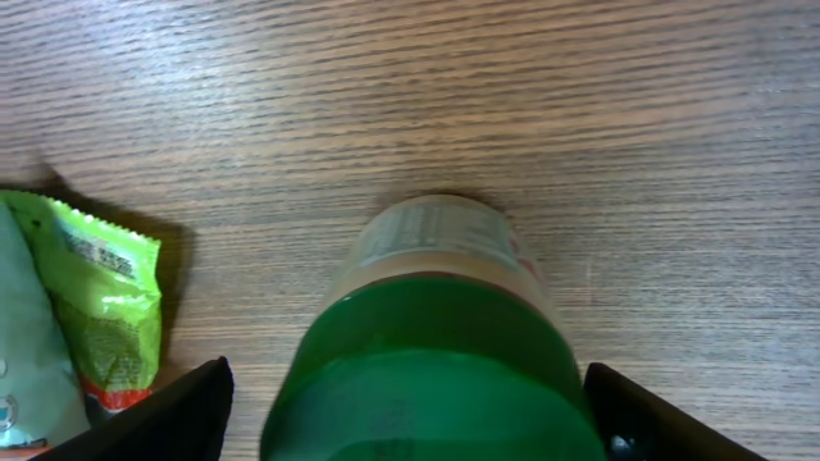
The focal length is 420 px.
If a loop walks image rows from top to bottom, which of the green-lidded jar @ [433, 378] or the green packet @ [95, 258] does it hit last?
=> The green-lidded jar
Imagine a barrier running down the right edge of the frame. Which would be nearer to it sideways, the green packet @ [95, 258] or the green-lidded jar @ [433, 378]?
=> The green-lidded jar
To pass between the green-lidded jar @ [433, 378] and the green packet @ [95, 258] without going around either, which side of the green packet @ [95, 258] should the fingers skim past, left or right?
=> Right
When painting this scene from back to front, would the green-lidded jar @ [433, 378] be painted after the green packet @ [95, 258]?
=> Yes
